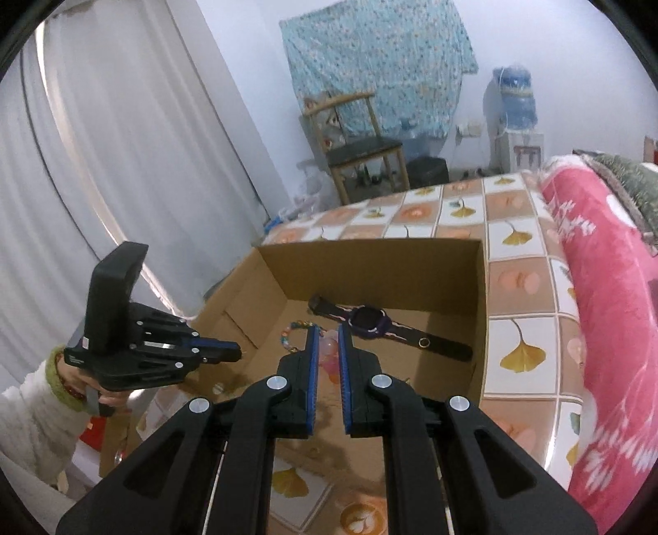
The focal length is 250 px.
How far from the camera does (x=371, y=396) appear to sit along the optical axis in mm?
75

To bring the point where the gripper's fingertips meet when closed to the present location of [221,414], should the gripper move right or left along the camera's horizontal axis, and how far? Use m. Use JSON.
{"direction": "left", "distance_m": 0.035}

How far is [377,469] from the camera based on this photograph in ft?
0.591

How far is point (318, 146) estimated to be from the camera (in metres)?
1.785

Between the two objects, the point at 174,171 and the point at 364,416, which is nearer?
the point at 364,416

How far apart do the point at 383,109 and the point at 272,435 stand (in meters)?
1.879

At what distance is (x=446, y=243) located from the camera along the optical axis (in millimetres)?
223

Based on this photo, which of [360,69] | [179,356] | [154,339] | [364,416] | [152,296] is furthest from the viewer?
[360,69]

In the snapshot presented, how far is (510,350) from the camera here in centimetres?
20.7

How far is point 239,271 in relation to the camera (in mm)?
329

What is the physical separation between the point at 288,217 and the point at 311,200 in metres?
0.185

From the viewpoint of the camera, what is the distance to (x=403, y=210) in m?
0.507

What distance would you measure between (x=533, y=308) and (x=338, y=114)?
1.742 metres

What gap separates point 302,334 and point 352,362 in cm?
26.3

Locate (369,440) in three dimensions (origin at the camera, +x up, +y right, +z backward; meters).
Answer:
(-0.165, 0.042, -0.207)

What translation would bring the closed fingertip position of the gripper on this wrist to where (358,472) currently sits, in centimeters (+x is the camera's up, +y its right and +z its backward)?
(-15.4, 3.0, -5.5)

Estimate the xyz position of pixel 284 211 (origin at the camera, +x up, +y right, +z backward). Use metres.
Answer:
(0.390, -0.269, -1.573)

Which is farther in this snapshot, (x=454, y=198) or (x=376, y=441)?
(x=454, y=198)

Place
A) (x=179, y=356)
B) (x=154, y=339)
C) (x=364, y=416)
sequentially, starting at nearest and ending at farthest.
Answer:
(x=364, y=416) → (x=179, y=356) → (x=154, y=339)

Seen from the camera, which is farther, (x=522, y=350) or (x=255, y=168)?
(x=255, y=168)

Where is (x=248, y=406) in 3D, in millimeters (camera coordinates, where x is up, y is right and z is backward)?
(-40, -23, -66)

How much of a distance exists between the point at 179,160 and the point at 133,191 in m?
0.341

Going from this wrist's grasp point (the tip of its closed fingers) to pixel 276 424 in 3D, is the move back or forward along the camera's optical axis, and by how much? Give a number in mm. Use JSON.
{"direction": "back", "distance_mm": 65}

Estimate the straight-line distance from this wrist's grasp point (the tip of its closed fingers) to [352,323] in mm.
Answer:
189

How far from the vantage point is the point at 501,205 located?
369 millimetres

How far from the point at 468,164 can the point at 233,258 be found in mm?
1751

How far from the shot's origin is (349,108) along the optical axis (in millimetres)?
1546
